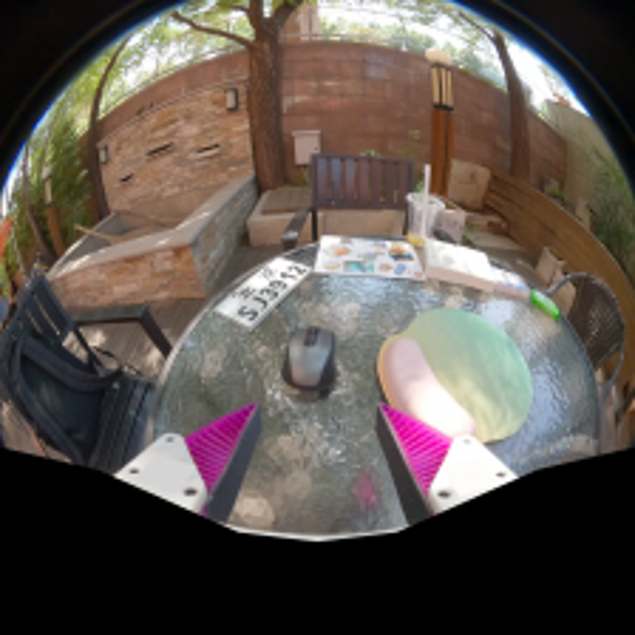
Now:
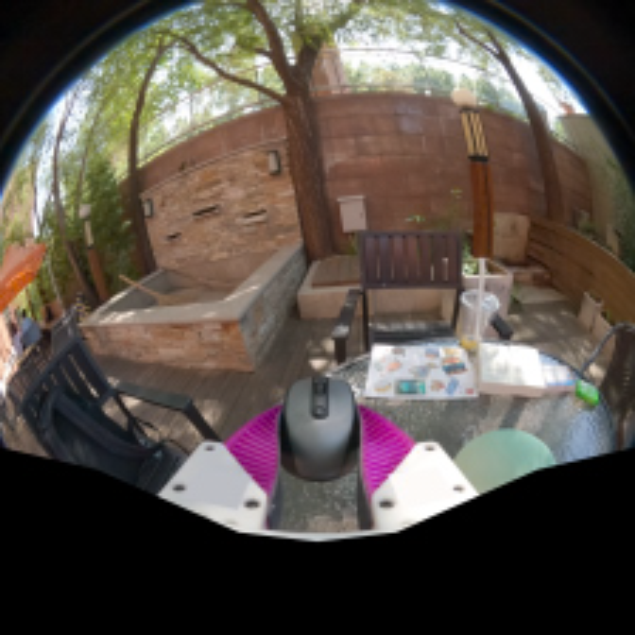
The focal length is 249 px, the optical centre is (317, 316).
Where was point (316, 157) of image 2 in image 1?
[275, 94]
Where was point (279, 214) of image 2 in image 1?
[232, 147]
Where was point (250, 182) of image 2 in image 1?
[206, 119]
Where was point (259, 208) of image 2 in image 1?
[213, 143]
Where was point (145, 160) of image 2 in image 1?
[105, 111]
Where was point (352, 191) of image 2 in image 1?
[309, 126]
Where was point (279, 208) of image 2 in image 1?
[233, 142]
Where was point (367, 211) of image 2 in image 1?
[321, 145]
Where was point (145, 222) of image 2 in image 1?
[100, 169]
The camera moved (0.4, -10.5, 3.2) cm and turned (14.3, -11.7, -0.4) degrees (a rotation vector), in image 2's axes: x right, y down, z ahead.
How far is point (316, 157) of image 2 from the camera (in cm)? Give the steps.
In image 1: (275, 94)
Lens distortion: too large to triangulate
Depth ≈ 260.0 cm
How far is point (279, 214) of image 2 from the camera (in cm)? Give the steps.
In image 1: (232, 147)
Lens distortion: too large to triangulate
Depth ≈ 292.5 cm
